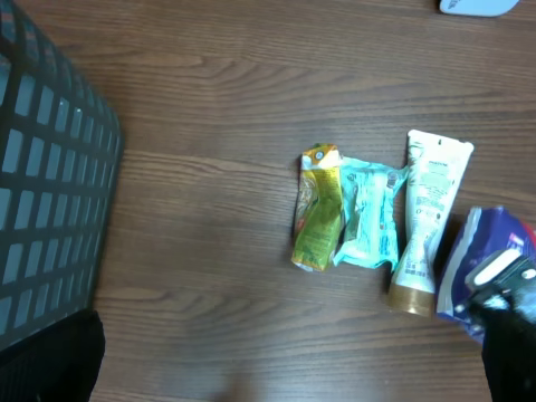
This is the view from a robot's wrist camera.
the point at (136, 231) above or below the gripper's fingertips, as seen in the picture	above
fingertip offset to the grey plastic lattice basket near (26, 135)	166 millimetres left / 9 millimetres up / 153 millimetres forward
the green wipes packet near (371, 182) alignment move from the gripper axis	93 millimetres right / 86 millimetres down
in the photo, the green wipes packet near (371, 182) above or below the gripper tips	above
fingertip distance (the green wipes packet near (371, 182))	327 millimetres
